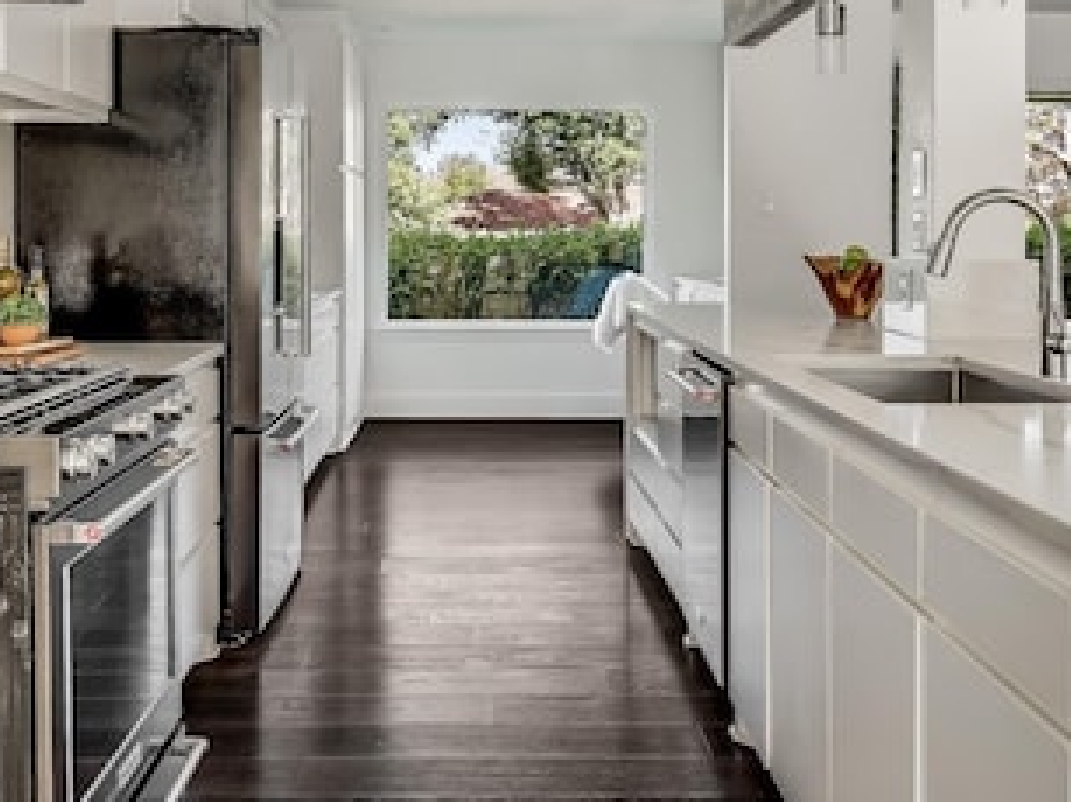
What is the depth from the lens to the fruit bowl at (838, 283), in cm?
425.0
